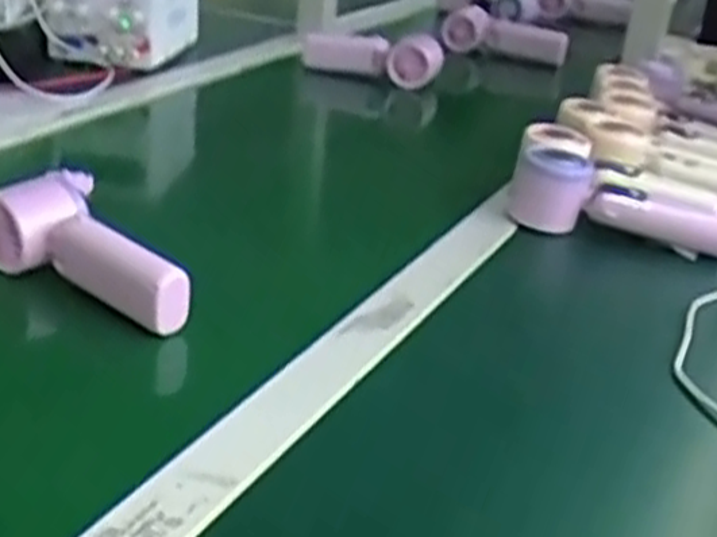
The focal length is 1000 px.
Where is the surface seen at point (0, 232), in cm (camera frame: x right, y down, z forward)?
(-23.7, -2.4, 65.2)

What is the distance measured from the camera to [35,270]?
0.66 meters

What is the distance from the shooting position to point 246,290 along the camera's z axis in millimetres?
1788

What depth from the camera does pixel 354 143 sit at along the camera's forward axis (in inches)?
56.85

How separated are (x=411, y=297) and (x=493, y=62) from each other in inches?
38.01

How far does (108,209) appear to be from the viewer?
125.9cm

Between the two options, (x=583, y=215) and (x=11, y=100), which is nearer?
(x=583, y=215)

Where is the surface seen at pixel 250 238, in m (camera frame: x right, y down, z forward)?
(-0.182, -0.051, 1.682)

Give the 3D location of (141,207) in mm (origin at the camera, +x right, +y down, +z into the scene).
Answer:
(-275, -78, 1258)

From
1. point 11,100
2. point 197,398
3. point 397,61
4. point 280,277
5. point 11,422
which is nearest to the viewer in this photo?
point 11,422

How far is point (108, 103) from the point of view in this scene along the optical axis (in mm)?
1007

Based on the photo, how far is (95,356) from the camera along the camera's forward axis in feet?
2.23

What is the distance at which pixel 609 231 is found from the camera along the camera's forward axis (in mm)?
802

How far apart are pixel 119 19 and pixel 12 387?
0.58 m

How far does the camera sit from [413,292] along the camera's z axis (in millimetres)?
675

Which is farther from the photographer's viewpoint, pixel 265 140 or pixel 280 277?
pixel 280 277

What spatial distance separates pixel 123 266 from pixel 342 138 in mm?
874

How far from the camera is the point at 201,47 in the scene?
1.65 meters

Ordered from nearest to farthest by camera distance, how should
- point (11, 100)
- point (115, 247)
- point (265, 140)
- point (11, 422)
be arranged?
point (115, 247) → point (11, 422) → point (11, 100) → point (265, 140)

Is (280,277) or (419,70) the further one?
(280,277)

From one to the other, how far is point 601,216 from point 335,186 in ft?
2.57

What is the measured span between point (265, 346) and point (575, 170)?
3.819 feet

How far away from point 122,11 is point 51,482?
62.0 cm
